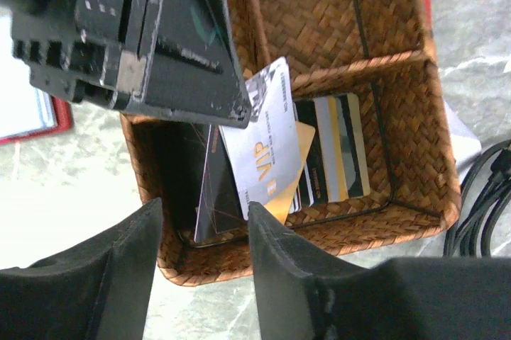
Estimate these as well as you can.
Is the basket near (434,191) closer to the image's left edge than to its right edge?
no
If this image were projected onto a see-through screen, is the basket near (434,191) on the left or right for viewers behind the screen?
left
